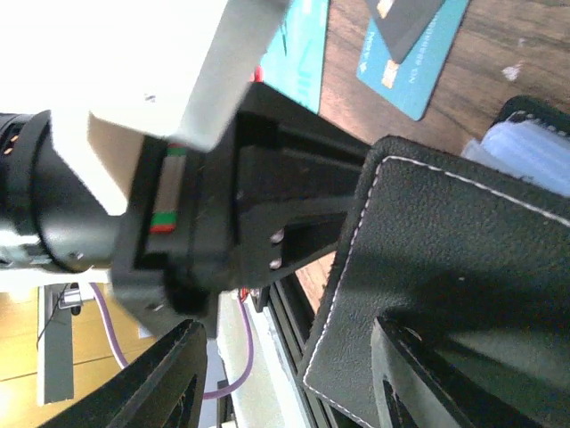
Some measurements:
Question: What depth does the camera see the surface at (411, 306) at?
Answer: Roughly 8.7 centimetres from the viewpoint.

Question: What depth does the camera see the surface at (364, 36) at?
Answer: Roughly 16.8 centimetres from the viewpoint.

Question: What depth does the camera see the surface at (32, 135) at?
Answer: Roughly 10.4 centimetres from the viewpoint.

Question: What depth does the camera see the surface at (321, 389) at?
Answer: Roughly 12.2 centimetres from the viewpoint.

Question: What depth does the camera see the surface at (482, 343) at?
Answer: Roughly 8.0 centimetres from the viewpoint.

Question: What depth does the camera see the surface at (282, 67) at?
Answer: Roughly 26.7 centimetres from the viewpoint.

